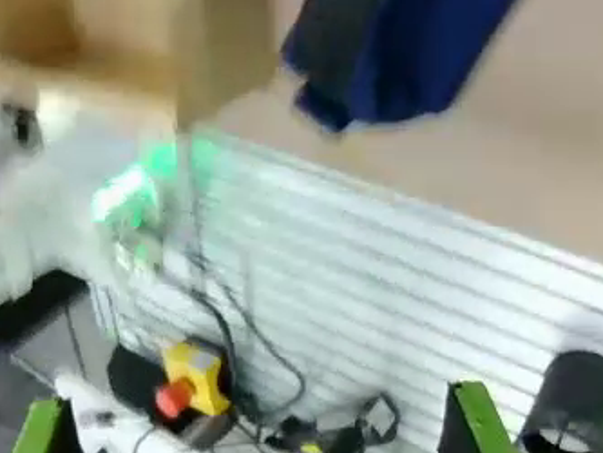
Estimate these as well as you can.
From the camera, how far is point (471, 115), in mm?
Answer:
The camera is 336 mm from point (471, 115).
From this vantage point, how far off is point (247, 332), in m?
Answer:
It's 0.78 m away.
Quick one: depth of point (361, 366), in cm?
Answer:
Maybe 70 cm.
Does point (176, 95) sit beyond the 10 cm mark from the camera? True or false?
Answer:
true
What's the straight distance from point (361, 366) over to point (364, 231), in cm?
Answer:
Roughly 18 cm in a straight line.
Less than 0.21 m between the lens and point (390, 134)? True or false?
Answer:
false
